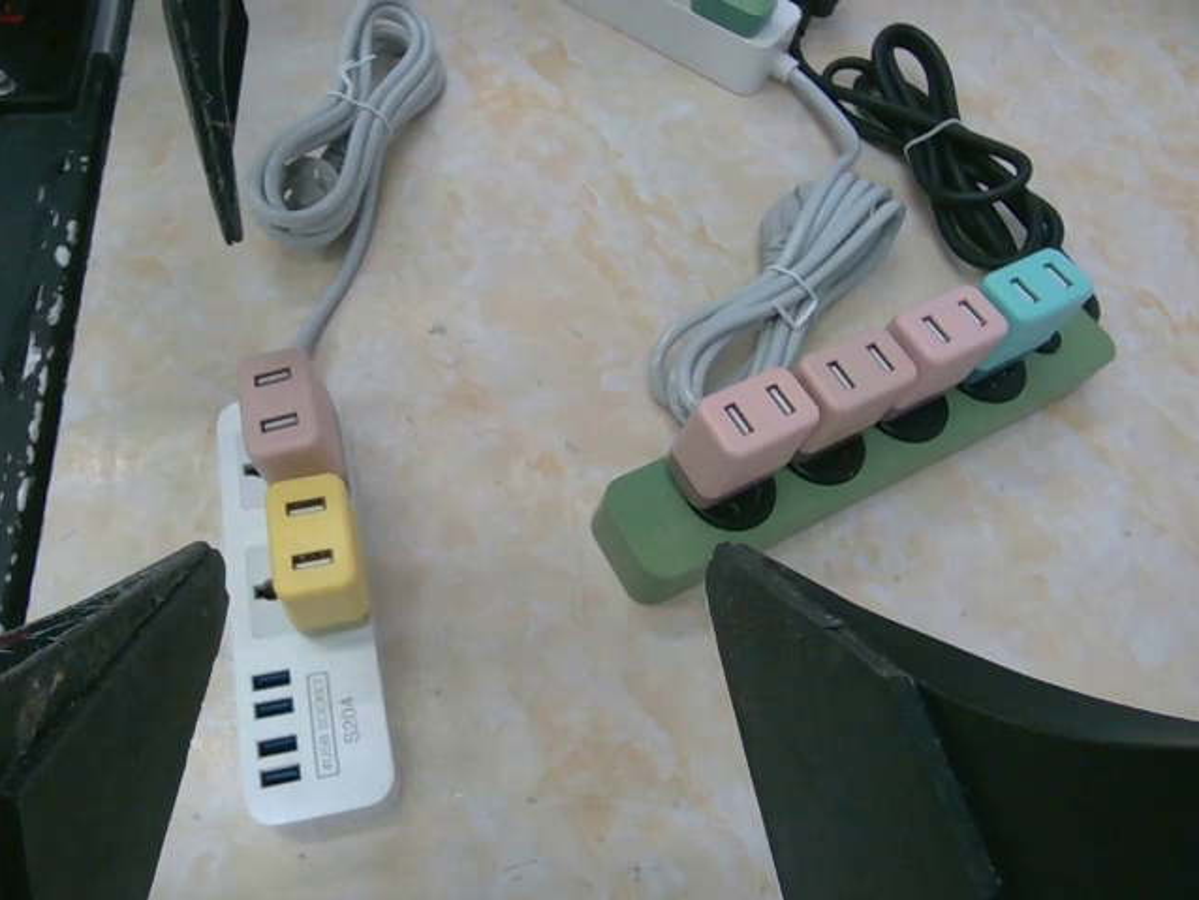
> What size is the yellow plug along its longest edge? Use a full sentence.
The overall length of the yellow plug works out to 5 centimeters.
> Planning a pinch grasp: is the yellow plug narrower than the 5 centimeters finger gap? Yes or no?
Yes.
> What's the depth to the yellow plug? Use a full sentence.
In this image, the depth of the yellow plug is roughly 25 centimeters.
